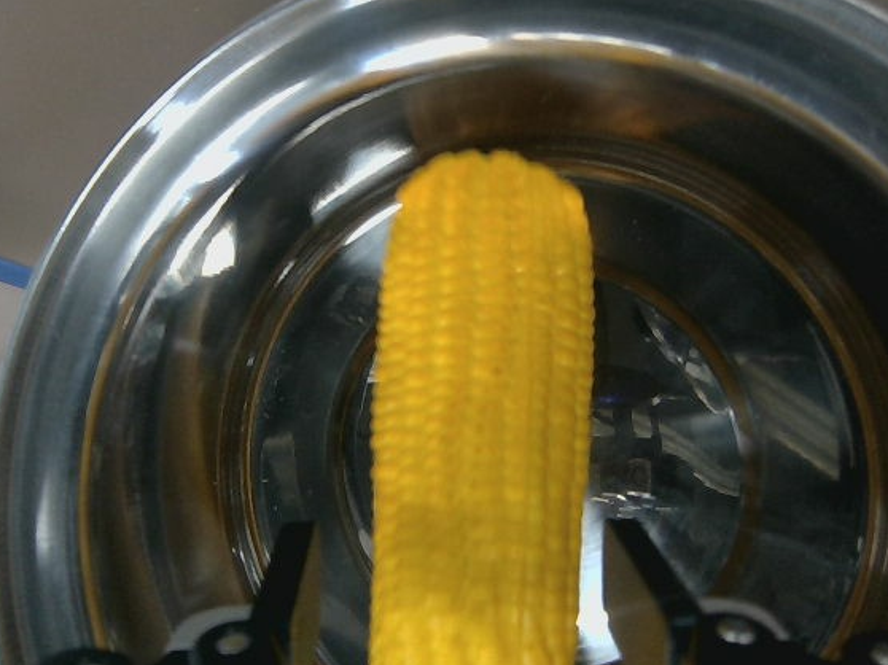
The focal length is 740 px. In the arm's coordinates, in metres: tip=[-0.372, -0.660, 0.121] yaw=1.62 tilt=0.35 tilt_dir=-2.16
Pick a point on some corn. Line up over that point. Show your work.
Corn: pixel (486, 314)
Going straight down, the gripper lands at: (471, 541)
Gap right in the picture ≈ 0.004 m
Gap up in the picture ≈ 0.055 m
Picture right, in the arm's axes = (cos(yaw), sin(yaw)) = (cos(1.62), sin(1.62)) = (-0.049, 0.999)
Picture up, in the arm's axes = (-sin(yaw), cos(yaw)) = (-0.999, -0.049)
Move = gap right · picture right + gap up · picture up = 0.004 · (-0.049, 0.999) + 0.055 · (-0.999, -0.049) = (-0.055, 0.001) m
Goal = tip + move = (-0.372, -0.660) + (-0.055, 0.001) = (-0.427, -0.659) m
Length of the move = √((-0.055)² + 0.001²) = 0.055 m
Lined up before the move (within 0.02 m)? 0.055 ≥ 0.02, so no
